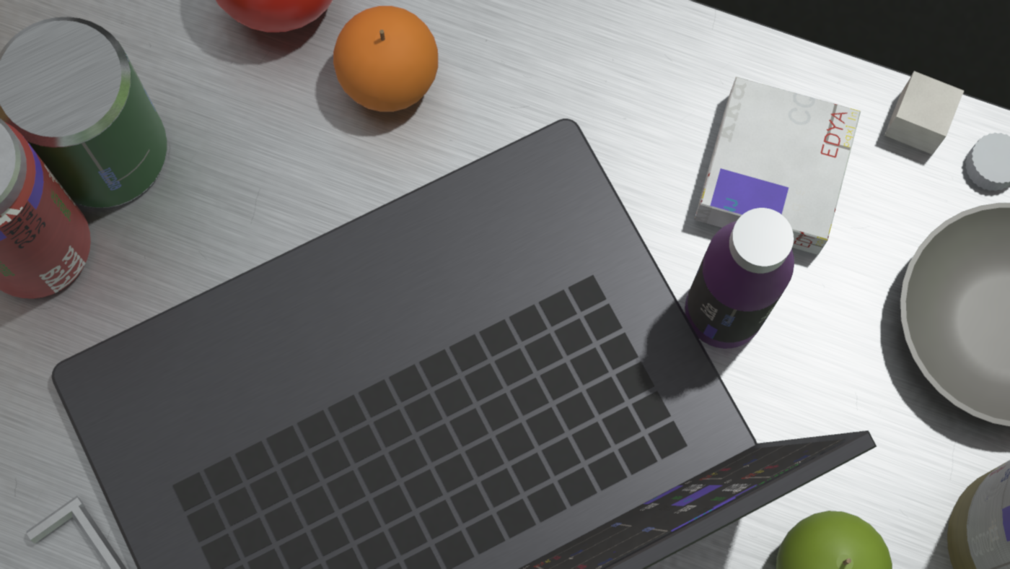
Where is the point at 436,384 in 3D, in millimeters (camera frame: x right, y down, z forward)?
(-38, 56, 929)

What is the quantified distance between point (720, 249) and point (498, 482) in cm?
18.4

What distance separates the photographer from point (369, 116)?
984 millimetres

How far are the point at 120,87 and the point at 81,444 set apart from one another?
0.662 feet

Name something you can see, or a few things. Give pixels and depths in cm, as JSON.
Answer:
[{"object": "box", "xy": [779, 160], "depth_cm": 94.7}, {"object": "cap", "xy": [990, 162], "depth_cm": 96.4}]

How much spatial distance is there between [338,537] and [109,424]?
144 mm

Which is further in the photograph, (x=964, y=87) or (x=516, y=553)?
(x=964, y=87)

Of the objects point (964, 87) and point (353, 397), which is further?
point (964, 87)

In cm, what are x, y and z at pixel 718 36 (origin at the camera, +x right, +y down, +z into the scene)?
(12.9, -15.0, 100.0)

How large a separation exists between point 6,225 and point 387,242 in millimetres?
217

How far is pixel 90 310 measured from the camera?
0.951 m

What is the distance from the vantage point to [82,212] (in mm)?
967

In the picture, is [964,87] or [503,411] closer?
[503,411]

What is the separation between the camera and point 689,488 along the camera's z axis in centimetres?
85.8

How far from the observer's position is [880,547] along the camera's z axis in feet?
2.855

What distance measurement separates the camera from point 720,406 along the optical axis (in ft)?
3.039

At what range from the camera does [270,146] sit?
3.212 feet

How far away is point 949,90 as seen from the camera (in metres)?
0.958
